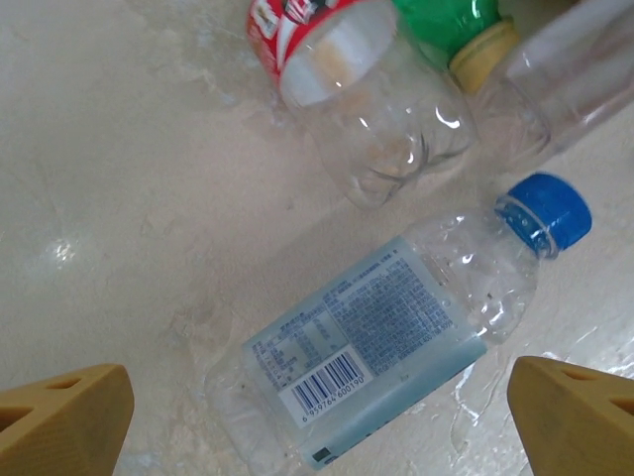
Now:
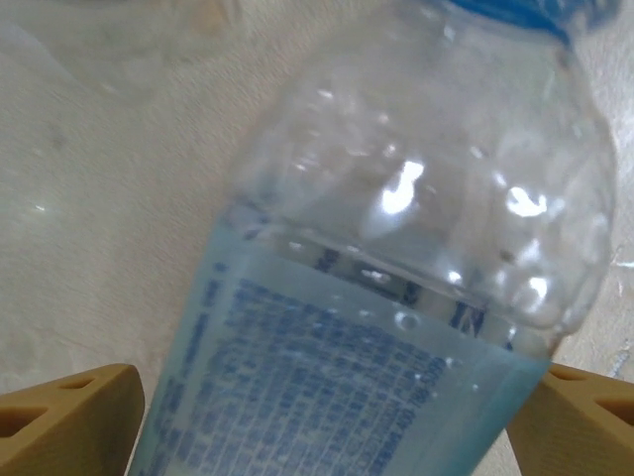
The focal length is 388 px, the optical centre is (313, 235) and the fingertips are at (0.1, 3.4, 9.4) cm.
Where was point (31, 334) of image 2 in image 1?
[217, 302]
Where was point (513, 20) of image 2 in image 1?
[524, 239]
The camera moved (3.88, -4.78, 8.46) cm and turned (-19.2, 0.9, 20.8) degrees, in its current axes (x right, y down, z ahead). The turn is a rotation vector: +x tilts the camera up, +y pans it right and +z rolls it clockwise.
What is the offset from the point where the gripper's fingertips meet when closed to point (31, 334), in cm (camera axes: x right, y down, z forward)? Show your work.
In image 1: (217, 302)
Lens distortion: small
Without the rotation = (217, 302) rotated by (19.2, -0.9, -20.8) degrees = (219, 204)
Shift in x = 219 - 31 = 188 px
Pixels from centre = 219 - 313 = -94 px
Depth = (focal length * move right - pixels from centre * move ahead) / shift = (388 * 3.88 - (-94) * 8.46) / 188 = (1505.44 - (-795.24)) / 188 = 2300.68 / 188 = 12.2 cm
Right of the camera ≈ -9.0 cm
Down from the camera ≈ 3.2 cm
Offset = (right, down, depth) - fingertips = (-9.0, 3.2, 12.2) - (0.1, 3.4, 9.4) = (-9.1, -0.2, 2.8) cm
Would the fingertips close on that exact spot? no
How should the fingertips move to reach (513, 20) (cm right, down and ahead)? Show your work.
In image 1: (524, 239)
Lens distortion: too large to triangulate
Estimated depth ≈ 8.4 cm
Right of the camera = (x - centre x) * depth / focal length = (513 - 313) * 8.4 / 388 = 4.3 cm
Down from the camera = (y - centre y) * depth / focal length = (20 - 235) * 8.4 / 388 = -4.7 cm
Offset = (right, down, depth) - fingertips = (4.3, -4.7, 8.4) - (0.1, 3.4, 9.4) = (4.2, -8.1, -1.0) cm
Would the fingertips close on that exact spot? no
